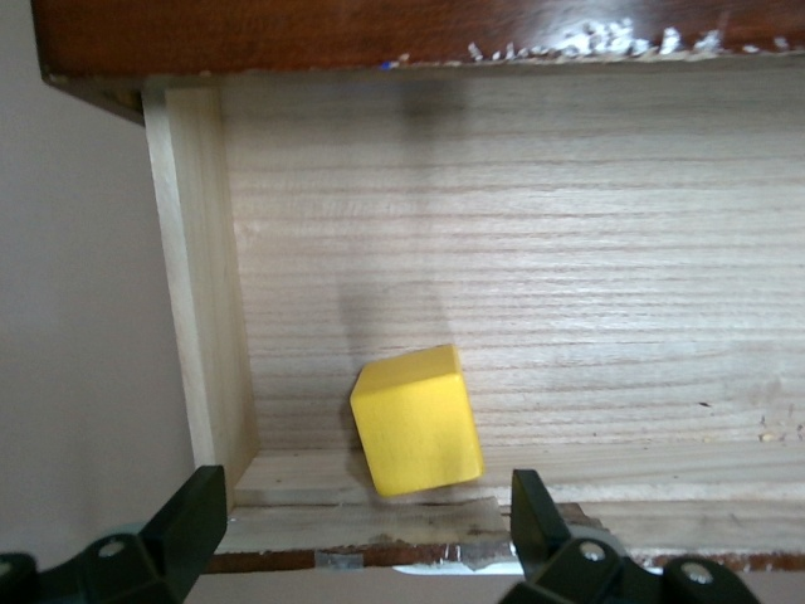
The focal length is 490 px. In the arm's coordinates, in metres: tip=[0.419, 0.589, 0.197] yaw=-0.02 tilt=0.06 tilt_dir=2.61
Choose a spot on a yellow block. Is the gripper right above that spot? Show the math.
Yellow block: at (411, 412)
Going straight down, the gripper lands at: (384, 435)
Offset right in the image ≈ 0.012 m
Offset up in the image ≈ 0.010 m
Image right, in the arm's axes = (cos(yaw), sin(yaw)) = (cos(-0.02), sin(-0.02)) = (1.000, -0.020)
Image up, in the arm's axes = (-sin(yaw), cos(yaw)) = (0.020, 1.000)
Move = offset right × image right + offset up × image up = 0.012 × (1.000, -0.020) + 0.010 × (0.020, 1.000) = (0.012, 0.010) m
Target = tip + move = (0.419, 0.589) + (0.012, 0.010) = (0.431, 0.599) m
Distance to move = √(0.012² + 0.010²) = 0.016 m
Lined up (within 0.02 m)? 0.016 < 0.02, so yes
